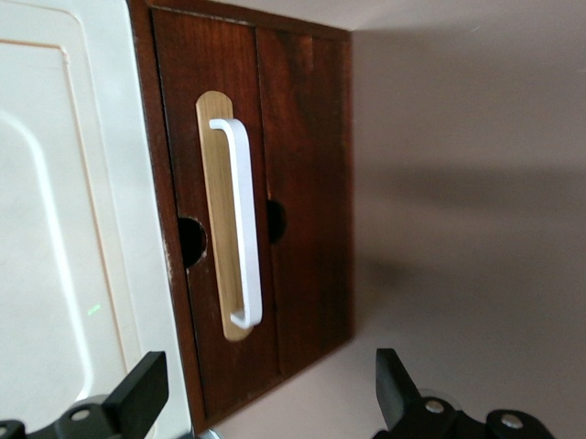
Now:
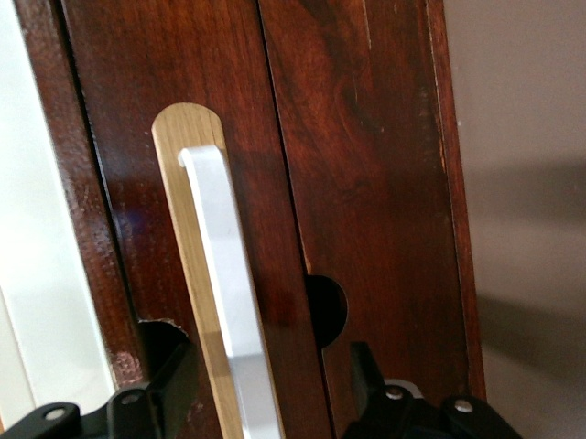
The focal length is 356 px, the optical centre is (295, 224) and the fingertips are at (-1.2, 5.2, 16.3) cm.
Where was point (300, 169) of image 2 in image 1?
[269, 137]
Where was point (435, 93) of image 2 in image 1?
[342, 101]
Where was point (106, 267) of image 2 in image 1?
[166, 182]
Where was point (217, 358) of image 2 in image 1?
[222, 243]
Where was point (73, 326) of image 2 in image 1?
[146, 215]
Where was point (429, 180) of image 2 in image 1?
[335, 153]
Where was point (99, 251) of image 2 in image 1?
[163, 172]
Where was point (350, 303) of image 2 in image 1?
[289, 219]
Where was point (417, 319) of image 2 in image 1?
[323, 234]
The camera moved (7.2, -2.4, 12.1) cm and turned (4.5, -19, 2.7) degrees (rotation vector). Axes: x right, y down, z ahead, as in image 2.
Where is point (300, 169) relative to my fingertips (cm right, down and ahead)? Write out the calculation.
Same point in image 1: (269, 137)
Lens distortion: small
Corrected for the turn = (269, 137) rotated by (-4.5, 19, -2.7) degrees = (385, 163)
Shift in x = 385 − 300 = 85 px
Pixels from centre = 385 − 295 = 90 px
Depth = (focal length × move right − pixels from centre × move ahead) ÷ shift = (356 × 7.2 − 90 × 12.1) ÷ 85 = (2563.2 − 1089) ÷ 85 = 1474.2 ÷ 85 = 17.3 cm
Right of the camera = (x − centre x) × depth ÷ focal length = (300 − 295) × 17.3 ÷ 356 = 0.2 cm
Down from the camera = (y − centre y) × depth ÷ focal length = (169 − 224) × 17.3 ÷ 356 = -2.7 cm
Offset = (right, down, depth) − fingertips = (0.2, -2.7, 17.3) − (-1.2, 5.2, 16.3) = (1.4, -7.9, 1.0) cm
Between the fingers? no
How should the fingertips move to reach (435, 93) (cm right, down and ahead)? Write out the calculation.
Same point in image 1: (342, 101)
Lens distortion: small, but the parallax is too slight for a reliable depth
Depth by eye ≈ 19.5 cm
Right of the camera = (x − centre x) × depth ÷ focal length = (435 − 295) × 19.5 ÷ 356 = 7.7 cm
Down from the camera = (y − centre y) × depth ÷ focal length = (93 − 224) × 19.5 ÷ 356 = -7.2 cm
Offset = (right, down, depth) − fingertips = (7.7, -7.2, 19.5) − (-1.2, 5.2, 16.3) = (8.9, -12.4, 3.2) cm
Between the fingers? no
